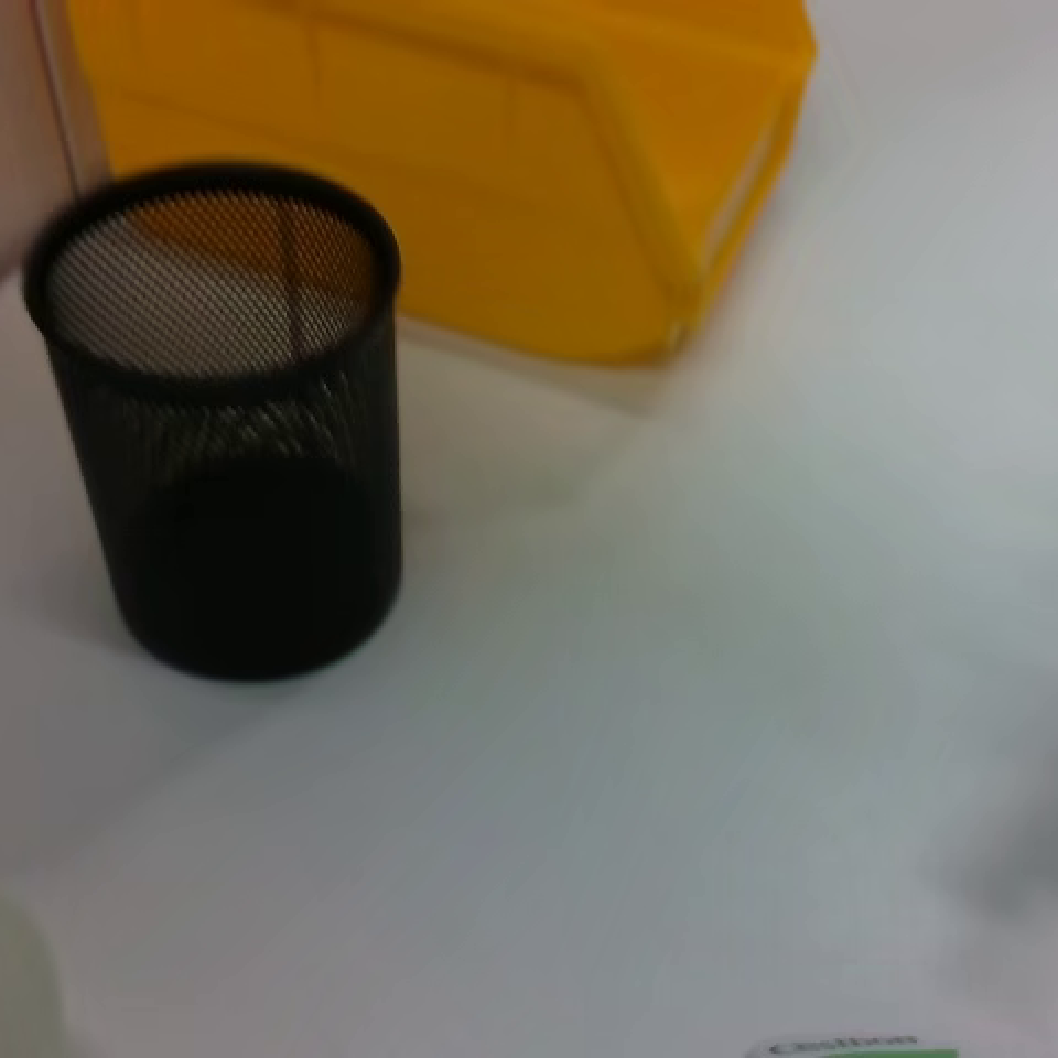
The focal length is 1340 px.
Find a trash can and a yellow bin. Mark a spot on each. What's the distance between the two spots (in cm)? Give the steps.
Trash can: pixel (210, 303), depth ≈ 35.5 cm
Yellow bin: pixel (569, 159), depth ≈ 38.0 cm
Difference in the image plane ≈ 10.5 cm
Depth difference = 38.0 − 35.5 = 2.5 cm
Total distance = √(difference in the image plane² + depth difference²) = √(10.5² + 2.5²) = 10.8 cm
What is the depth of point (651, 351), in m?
0.46
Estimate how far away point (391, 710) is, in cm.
35.3
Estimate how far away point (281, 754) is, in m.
0.34
